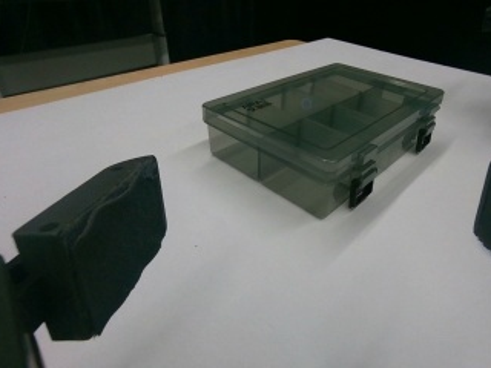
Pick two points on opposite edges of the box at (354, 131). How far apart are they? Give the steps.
Actual span ≈ 19.8 cm
Edge pixels: (236, 168), (438, 106)
Apparent span = √((438 - 236)² + (168 - 106)²) = 211 px
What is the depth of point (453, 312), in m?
0.182
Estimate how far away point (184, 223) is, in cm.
22.5
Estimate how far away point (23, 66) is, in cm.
140.5
